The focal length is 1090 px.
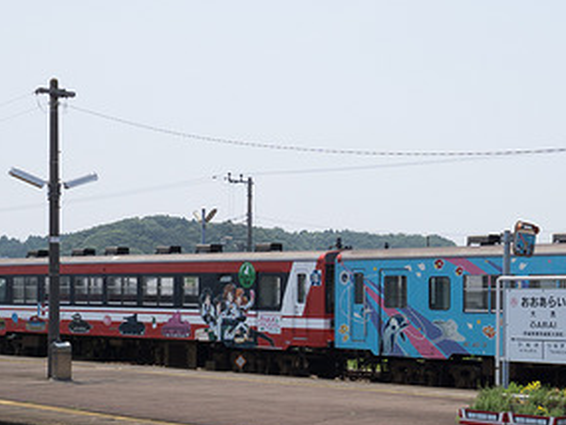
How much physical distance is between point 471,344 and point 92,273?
17064mm

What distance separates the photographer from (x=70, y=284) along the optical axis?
1569 inches

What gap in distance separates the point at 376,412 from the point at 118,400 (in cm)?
576

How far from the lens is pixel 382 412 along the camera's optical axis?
1950 cm

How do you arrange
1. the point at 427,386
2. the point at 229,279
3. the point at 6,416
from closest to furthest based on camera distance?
the point at 6,416, the point at 427,386, the point at 229,279

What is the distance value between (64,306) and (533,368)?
20.4 meters

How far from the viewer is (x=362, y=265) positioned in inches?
1142

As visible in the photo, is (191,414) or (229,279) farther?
(229,279)

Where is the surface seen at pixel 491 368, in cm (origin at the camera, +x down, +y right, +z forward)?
(377, 502, 2596)

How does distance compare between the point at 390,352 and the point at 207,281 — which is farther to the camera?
the point at 207,281

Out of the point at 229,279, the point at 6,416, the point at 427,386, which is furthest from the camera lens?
the point at 229,279

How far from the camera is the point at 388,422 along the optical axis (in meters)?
17.9

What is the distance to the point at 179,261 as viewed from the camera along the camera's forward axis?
114ft

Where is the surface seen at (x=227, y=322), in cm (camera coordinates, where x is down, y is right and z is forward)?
(329, -164, 3291)

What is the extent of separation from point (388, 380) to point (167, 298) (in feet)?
29.9

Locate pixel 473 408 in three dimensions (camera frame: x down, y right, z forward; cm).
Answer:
(314, 304, 1720)

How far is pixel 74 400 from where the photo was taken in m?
22.5

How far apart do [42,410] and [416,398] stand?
737 centimetres

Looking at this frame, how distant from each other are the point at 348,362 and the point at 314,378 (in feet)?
8.22

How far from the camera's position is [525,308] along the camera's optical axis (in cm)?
1831

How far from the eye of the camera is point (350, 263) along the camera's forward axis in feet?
96.6

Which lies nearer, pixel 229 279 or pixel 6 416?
pixel 6 416

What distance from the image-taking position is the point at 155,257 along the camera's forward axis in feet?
119
